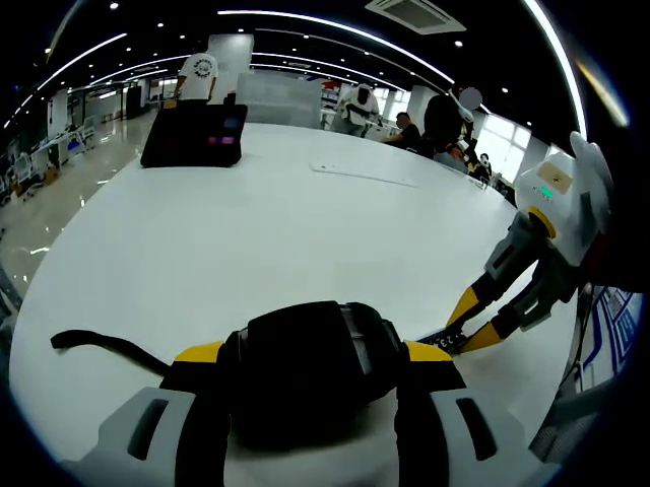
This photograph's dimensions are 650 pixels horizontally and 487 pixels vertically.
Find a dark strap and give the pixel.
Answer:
(104, 341)

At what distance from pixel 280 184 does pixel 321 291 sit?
0.23 metres

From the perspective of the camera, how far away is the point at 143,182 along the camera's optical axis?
289 mm

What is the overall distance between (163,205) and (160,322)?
195 millimetres

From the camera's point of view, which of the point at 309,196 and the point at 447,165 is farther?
the point at 447,165

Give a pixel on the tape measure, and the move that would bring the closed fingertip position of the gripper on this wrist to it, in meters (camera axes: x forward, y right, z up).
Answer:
[306,370], offset (-0.052, -0.008, 0.017)

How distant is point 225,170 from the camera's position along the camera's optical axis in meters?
0.37

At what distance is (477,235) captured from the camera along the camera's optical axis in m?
0.41

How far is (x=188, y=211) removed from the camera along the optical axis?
9.79 inches

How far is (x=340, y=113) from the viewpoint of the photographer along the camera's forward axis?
2281 millimetres

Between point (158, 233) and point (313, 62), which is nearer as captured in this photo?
point (158, 233)

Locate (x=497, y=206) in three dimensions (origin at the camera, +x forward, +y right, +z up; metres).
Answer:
(0.815, 0.918, 0.210)

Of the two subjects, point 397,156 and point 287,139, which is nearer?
point 287,139

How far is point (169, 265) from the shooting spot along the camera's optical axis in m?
0.18

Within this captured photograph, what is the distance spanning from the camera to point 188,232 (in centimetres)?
21.7

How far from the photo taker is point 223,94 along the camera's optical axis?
3663mm

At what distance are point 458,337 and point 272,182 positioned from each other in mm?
357

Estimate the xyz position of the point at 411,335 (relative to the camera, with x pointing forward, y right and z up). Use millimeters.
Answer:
(176, 86, -83)

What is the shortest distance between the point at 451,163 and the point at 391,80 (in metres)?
5.94
